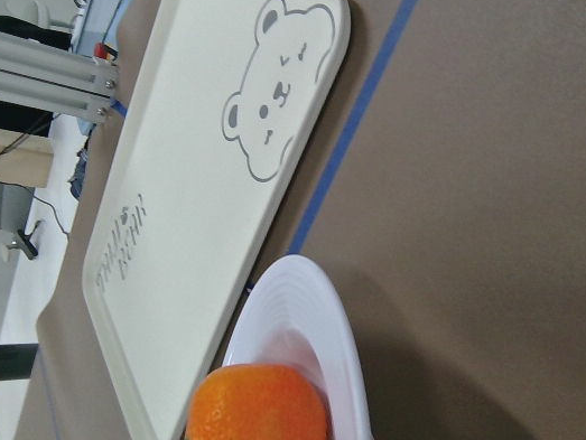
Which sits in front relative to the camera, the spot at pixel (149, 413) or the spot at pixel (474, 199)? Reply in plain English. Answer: Should be the spot at pixel (474, 199).
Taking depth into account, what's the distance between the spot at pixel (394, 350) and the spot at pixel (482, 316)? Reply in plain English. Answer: They're about 4.9 cm apart.
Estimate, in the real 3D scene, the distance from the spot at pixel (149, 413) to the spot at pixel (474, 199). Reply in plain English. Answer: About 34.0 cm apart.
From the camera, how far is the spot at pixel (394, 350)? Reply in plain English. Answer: 24.1 cm, roughly.
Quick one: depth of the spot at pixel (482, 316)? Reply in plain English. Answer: Around 20.8 cm.
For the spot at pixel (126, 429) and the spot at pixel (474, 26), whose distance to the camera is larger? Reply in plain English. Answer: The farther one is the spot at pixel (126, 429).
